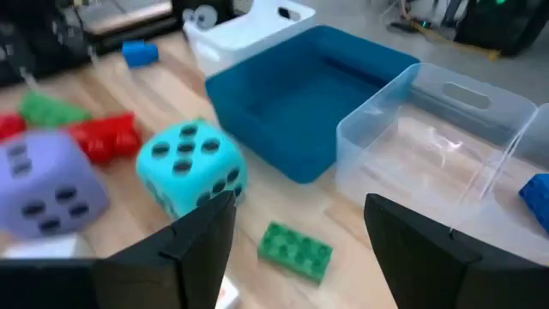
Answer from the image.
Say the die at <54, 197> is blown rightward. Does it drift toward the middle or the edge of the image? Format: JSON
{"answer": "the middle"}
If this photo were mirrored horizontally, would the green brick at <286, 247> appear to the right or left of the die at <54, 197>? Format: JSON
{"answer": "left"}
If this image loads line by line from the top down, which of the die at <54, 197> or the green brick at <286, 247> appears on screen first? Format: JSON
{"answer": "the die"}
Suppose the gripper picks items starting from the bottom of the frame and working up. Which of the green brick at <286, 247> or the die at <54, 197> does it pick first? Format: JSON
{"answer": "the green brick"}
